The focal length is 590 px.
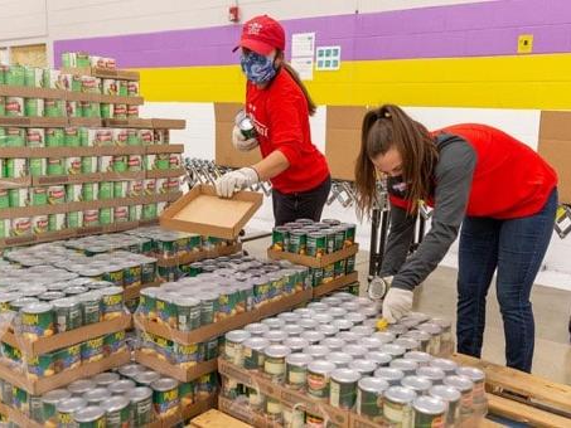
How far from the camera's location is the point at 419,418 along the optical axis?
4.73 ft

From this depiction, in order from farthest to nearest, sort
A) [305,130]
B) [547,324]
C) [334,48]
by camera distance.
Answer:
1. [334,48]
2. [547,324]
3. [305,130]

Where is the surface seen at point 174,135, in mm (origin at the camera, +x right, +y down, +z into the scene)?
(-1398, -994, 7507)

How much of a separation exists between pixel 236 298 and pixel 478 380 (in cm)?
82

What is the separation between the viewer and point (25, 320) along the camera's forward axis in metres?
1.77

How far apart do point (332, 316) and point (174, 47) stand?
5.65 m

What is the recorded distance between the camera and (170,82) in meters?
7.17

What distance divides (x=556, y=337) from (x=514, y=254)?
1.69 meters

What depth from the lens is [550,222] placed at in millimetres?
2232

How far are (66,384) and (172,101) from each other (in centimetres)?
578

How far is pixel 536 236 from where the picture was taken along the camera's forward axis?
86.8 inches

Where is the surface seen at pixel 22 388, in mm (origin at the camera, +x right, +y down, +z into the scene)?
(-794, 527, 1804)

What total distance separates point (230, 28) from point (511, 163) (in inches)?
192

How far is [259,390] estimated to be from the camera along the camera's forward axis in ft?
5.76

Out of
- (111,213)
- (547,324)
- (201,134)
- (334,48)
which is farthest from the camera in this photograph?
(201,134)

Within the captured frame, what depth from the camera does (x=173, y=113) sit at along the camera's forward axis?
7323 mm

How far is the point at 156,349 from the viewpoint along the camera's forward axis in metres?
1.95

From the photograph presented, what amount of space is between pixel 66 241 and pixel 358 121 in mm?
2434

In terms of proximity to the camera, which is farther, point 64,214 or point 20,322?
point 64,214

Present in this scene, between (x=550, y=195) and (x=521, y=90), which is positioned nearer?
(x=550, y=195)

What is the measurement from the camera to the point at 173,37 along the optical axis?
699 cm

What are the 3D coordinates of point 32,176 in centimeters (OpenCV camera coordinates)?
(-120, -18, 284)
